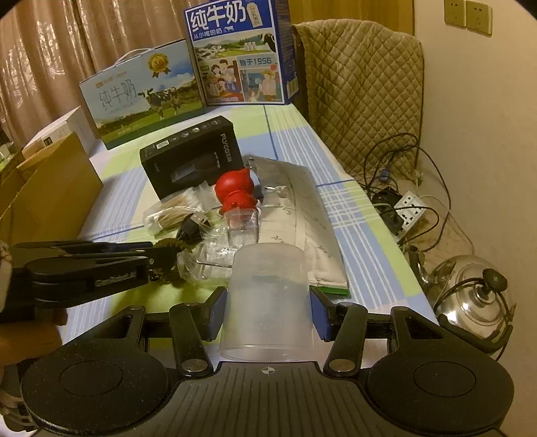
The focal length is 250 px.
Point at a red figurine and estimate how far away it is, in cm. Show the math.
Pixel: (234, 188)
Opposite edges: (216, 195), (253, 187)
Apparent span = sqrt((253 - 216)**2 + (195 - 187)**2) = 38 px
True span ~ 4.5 cm
Depth = focal length * true span / apparent span = 250 * 4.5 / 38 = 29.6 cm
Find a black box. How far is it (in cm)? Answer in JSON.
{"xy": [198, 154], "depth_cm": 30.2}
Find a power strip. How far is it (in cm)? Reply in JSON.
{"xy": [411, 216], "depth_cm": 57.9}
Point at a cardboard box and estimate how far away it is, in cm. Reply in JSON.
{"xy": [150, 91], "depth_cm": 45.8}
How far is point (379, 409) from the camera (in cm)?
4.0
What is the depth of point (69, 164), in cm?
30.1
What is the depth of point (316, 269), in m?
0.202
